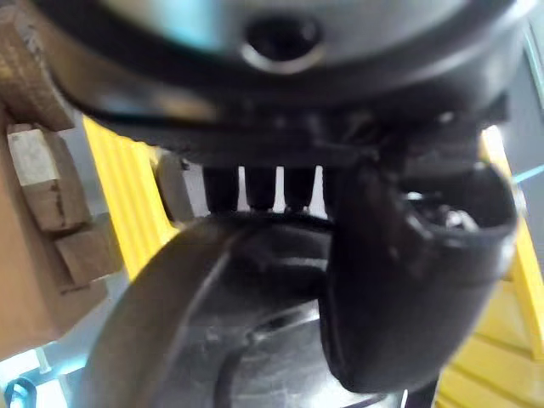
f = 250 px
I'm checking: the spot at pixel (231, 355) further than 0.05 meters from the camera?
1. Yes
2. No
1
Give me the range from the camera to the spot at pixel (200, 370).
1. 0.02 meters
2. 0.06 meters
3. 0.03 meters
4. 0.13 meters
2
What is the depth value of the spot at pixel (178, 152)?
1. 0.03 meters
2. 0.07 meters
2
